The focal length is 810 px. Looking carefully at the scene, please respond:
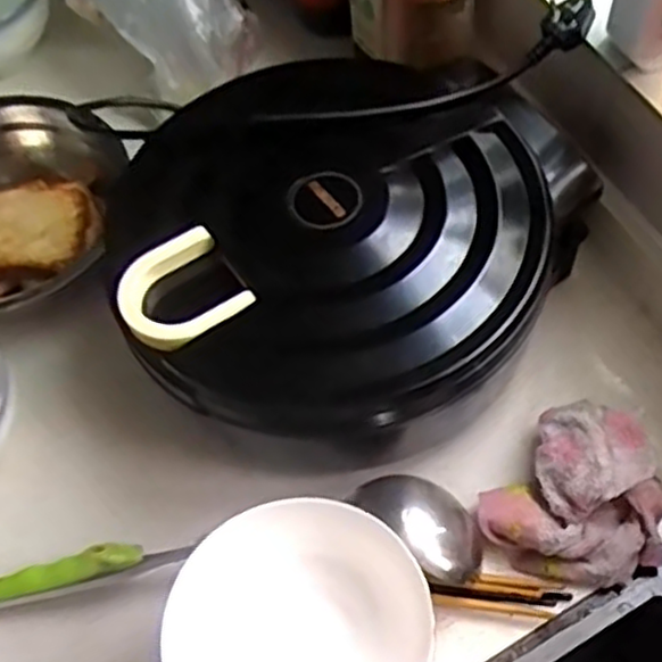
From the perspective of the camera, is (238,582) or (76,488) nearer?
(238,582)

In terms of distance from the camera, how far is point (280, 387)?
486mm

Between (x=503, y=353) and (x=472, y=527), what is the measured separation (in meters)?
0.117

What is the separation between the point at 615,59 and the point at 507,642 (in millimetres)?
411

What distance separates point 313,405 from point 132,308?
0.460 ft

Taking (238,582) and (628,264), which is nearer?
(238,582)

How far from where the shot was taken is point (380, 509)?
0.493m

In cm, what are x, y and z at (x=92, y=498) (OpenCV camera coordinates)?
(-17.0, 12.3, 59.4)

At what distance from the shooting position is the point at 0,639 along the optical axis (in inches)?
21.87

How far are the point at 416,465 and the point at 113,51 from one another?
558 millimetres

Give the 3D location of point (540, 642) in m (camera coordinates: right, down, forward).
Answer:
(0.136, 0.203, 0.494)

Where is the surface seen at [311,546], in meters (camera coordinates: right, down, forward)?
(-0.012, 0.128, 0.471)

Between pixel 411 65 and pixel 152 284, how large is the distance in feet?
0.848

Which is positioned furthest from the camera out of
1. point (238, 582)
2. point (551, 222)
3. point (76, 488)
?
point (76, 488)

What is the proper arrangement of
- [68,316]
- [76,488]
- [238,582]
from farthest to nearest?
[68,316] → [76,488] → [238,582]

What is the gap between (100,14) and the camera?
0.869m

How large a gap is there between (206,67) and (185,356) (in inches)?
13.16

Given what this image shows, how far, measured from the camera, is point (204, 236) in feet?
1.820

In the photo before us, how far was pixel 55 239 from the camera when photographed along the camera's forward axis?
723mm

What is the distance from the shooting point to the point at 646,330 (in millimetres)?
604

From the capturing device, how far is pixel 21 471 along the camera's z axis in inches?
24.01

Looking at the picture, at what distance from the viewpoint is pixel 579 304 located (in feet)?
2.031
